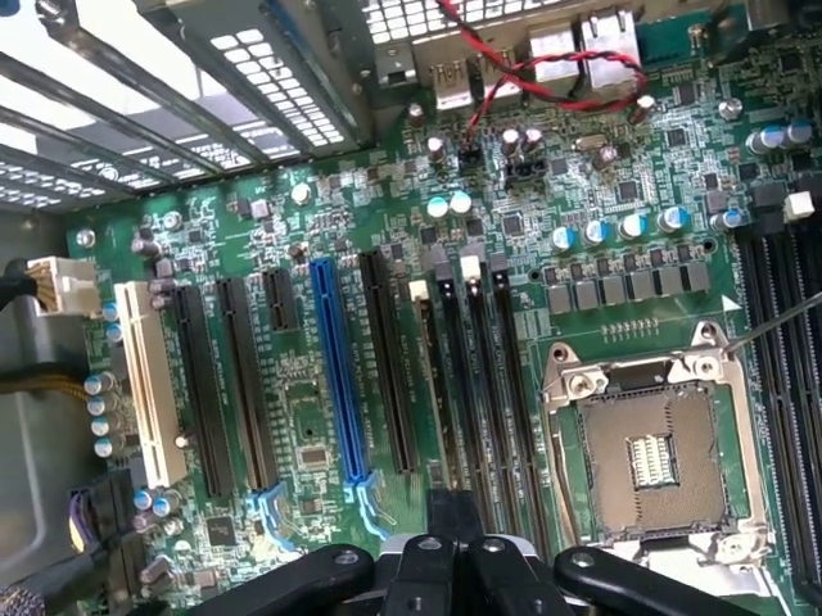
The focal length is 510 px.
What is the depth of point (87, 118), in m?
0.14
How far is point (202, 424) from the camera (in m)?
0.21
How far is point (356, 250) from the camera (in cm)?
21.1
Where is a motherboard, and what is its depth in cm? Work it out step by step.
Location: (497, 315)
Edges: (103, 312), (768, 313)
Span in pixels = √((768 − 103)² + (313 − 312)²) = 665 px
Actual span ≈ 26.8 cm
Depth = focal length × actual span ÷ span in pixels = 510 × 26.8 ÷ 665 = 20.6 cm
